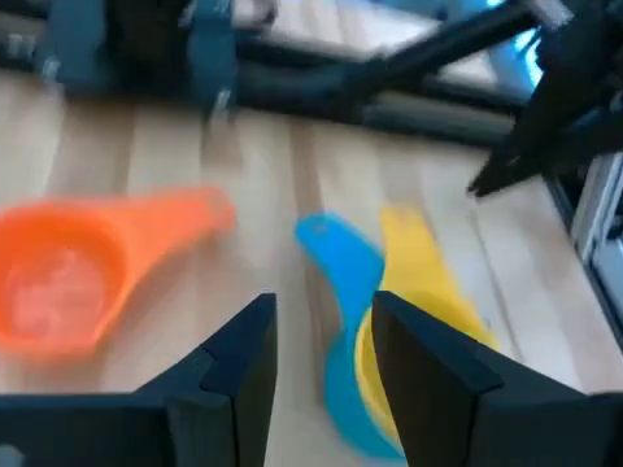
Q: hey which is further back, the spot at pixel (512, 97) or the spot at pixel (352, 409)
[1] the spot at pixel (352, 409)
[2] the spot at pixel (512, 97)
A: 2
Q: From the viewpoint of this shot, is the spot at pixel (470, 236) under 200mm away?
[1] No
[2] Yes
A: 1
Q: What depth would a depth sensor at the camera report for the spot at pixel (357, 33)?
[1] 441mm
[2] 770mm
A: 1
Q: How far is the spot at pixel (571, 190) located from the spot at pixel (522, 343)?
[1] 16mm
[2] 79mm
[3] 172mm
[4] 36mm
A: 3
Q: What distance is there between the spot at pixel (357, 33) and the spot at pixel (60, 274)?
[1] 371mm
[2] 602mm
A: 1
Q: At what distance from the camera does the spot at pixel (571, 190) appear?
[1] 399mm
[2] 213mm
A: 1
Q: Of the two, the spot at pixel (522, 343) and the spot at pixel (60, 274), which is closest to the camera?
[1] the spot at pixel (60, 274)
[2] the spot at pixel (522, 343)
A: 1
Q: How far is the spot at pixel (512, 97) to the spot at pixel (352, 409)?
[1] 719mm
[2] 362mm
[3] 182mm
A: 2
